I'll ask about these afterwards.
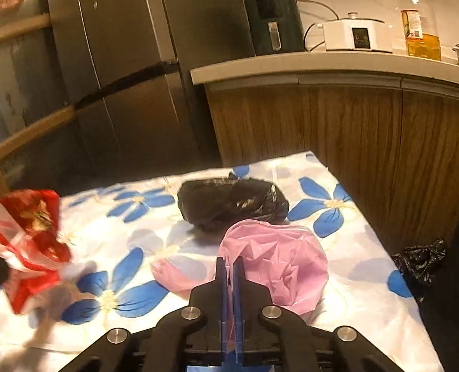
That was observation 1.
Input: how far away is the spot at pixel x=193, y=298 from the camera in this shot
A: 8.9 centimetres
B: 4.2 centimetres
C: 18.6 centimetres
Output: A
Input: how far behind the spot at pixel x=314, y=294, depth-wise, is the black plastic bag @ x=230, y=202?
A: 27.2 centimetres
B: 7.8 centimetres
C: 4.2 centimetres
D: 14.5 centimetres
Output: B
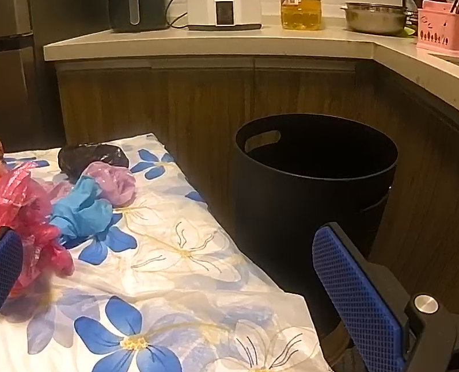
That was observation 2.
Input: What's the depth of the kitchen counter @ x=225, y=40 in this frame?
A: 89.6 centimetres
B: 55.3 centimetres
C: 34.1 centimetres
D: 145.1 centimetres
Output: A
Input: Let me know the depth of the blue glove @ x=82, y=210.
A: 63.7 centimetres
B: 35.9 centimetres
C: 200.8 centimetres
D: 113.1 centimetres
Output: B
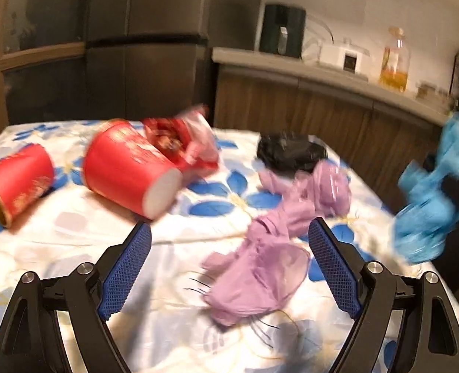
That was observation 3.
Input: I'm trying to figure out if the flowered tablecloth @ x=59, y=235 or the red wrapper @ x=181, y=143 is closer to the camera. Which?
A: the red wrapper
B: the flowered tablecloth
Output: B
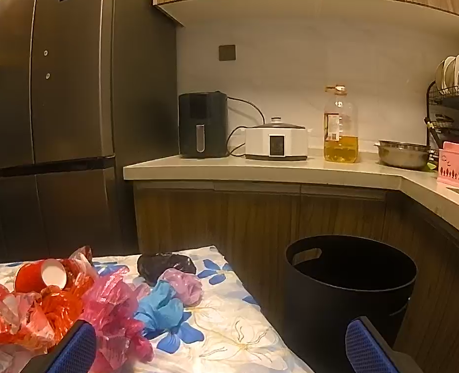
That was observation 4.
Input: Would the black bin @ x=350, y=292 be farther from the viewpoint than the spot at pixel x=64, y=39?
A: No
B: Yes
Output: A
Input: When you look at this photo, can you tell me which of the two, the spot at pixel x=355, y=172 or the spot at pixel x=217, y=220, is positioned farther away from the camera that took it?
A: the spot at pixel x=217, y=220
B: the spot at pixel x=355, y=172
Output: A
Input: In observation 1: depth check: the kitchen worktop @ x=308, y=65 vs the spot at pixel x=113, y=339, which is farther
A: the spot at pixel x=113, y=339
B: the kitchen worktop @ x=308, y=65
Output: B
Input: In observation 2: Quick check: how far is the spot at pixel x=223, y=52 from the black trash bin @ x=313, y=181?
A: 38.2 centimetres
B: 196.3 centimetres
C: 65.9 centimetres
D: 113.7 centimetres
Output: C
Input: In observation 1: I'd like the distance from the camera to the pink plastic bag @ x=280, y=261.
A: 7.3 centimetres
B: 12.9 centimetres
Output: B
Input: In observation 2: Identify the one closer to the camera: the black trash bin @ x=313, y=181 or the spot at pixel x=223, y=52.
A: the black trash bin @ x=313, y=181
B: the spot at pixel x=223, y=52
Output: A
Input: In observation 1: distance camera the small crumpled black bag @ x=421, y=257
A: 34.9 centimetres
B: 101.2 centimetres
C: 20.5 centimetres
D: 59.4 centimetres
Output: D
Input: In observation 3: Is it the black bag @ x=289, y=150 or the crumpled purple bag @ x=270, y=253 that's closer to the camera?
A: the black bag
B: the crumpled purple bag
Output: B
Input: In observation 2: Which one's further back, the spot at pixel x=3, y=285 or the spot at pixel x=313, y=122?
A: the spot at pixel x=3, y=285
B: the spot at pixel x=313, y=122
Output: B
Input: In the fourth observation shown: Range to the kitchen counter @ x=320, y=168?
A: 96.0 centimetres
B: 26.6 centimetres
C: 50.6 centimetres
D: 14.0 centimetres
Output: A
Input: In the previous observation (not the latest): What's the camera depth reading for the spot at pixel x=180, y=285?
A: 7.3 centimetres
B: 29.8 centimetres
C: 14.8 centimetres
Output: C
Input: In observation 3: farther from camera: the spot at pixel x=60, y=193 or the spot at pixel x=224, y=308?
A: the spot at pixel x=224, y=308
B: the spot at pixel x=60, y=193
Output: B
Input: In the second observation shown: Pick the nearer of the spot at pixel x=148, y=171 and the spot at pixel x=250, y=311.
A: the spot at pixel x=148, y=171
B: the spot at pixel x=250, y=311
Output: B
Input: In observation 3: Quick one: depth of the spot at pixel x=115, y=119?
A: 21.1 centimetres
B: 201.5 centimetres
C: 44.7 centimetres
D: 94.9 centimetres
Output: D
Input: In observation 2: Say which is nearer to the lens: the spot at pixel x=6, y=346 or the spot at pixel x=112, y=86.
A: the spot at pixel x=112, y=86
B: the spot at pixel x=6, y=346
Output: B
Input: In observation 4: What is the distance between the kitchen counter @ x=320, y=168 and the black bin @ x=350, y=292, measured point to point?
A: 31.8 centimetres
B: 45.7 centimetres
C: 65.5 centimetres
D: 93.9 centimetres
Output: C
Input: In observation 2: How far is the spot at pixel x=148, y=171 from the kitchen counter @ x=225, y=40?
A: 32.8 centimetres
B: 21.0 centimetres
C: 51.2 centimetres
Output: C
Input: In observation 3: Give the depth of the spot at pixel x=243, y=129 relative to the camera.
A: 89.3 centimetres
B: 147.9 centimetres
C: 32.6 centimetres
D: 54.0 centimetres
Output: A
